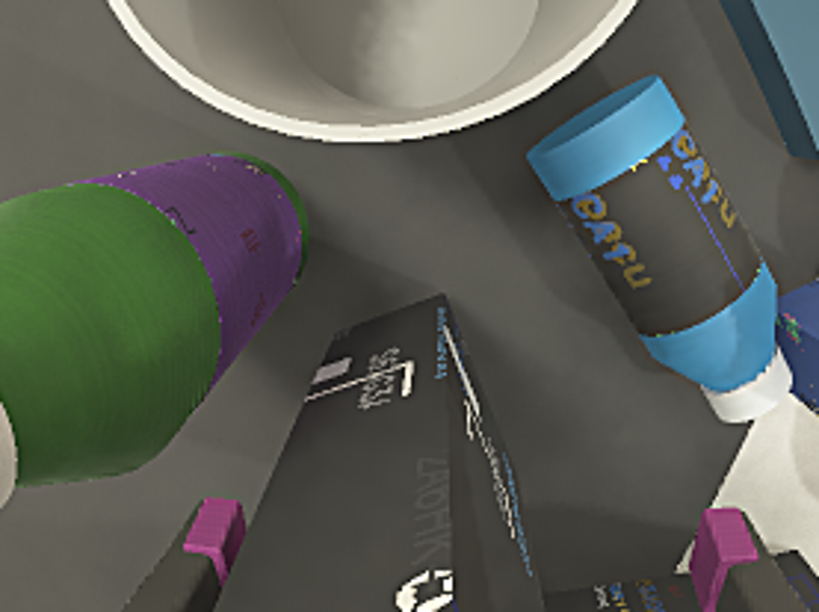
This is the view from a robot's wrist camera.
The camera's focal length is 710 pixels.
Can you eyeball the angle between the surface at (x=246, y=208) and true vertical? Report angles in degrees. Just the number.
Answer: 0
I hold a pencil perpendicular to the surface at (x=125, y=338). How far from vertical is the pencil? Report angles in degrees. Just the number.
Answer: 66
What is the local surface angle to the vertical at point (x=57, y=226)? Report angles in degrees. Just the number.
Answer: 24
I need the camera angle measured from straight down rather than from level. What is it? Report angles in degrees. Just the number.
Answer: 16
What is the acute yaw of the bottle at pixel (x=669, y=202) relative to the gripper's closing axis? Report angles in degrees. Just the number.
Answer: 56
